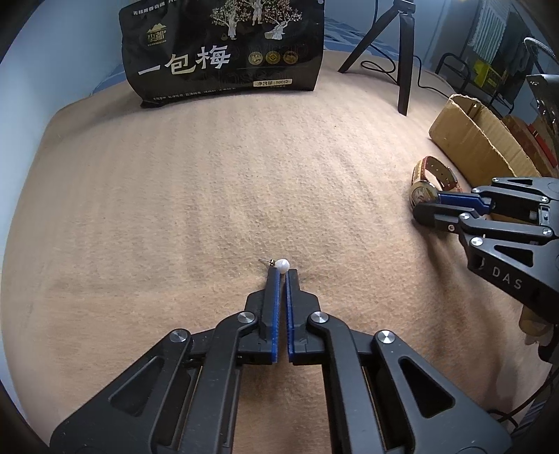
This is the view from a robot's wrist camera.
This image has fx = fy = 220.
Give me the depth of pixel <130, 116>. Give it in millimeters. 203 millimeters
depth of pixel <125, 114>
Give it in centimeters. 20.7 centimeters
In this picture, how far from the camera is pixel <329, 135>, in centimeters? 19.0 centimeters
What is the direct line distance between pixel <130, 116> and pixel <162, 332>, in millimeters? 256 millimeters
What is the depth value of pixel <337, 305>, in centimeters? 11.6 centimeters
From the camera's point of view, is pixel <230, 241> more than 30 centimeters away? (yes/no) no
